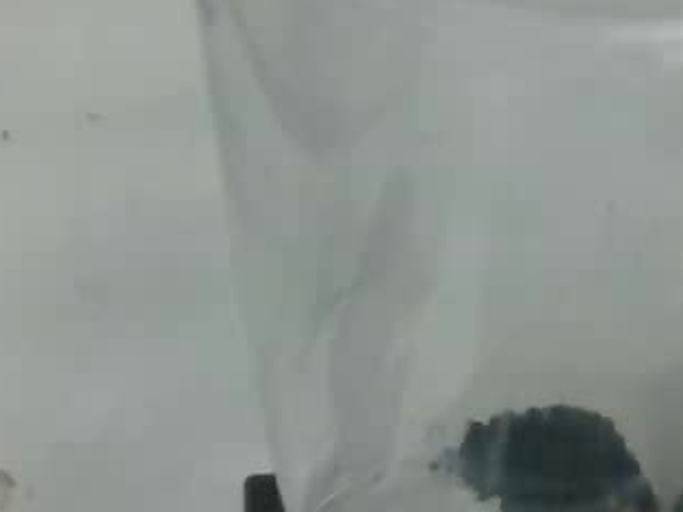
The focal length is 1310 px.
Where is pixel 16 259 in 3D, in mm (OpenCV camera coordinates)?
(-102, 1, 407)

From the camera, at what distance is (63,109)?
436 millimetres

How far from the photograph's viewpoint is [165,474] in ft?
1.183

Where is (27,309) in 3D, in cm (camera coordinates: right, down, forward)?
(-9.6, 1.6, 39.7)

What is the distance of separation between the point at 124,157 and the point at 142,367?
0.078m

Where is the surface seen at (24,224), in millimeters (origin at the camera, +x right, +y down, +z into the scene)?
(-101, -10, 414)

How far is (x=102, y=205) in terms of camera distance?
41.3cm

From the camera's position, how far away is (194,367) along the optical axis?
37.7 cm

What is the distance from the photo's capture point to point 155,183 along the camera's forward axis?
414 millimetres

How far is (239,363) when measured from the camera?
0.375 meters

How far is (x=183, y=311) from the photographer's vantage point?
1.273 feet

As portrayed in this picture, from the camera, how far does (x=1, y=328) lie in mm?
395

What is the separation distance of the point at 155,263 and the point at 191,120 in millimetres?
55

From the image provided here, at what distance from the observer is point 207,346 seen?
38.0cm
